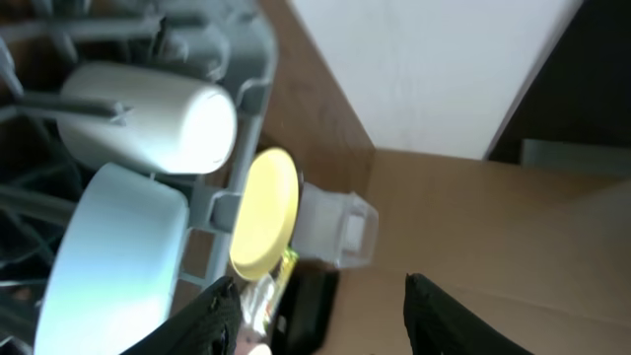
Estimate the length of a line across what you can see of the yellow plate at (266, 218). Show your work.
Actual span: about 18.9 cm
Edge pixels: (250, 279), (283, 151)
Apparent span = sqrt((283 - 250)^2 + (279 - 151)^2) = 132 px
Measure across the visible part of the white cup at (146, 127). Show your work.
Actual span: about 6.2 cm
Edge pixels: (142, 171), (153, 70)
Apparent span = sqrt((153 - 142)^2 + (171 - 70)^2) = 102 px
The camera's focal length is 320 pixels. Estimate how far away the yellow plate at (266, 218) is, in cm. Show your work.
Distance from the camera = focal length * actual span / apparent span = 320 * 18.9 / 132 = 45.8 cm
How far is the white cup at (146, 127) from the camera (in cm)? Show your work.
Distance from the camera = focal length * actual span / apparent span = 320 * 6.2 / 102 = 19.5 cm
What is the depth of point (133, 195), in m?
0.175
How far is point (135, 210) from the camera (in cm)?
17.1
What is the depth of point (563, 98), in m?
0.620
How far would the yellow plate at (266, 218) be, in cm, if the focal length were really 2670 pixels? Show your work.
Distance from the camera = focal length * actual span / apparent span = 2670 * 18.9 / 132 = 382.3 cm
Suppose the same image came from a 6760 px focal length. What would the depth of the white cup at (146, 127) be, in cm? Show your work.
Distance from the camera = focal length * actual span / apparent span = 6760 * 6.2 / 102 = 410.9 cm
